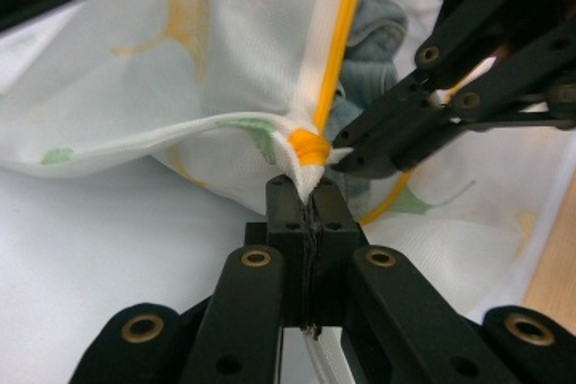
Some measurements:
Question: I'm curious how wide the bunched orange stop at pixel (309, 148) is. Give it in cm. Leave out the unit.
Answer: 1.2

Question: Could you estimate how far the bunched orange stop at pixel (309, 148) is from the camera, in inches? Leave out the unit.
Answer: 4.2

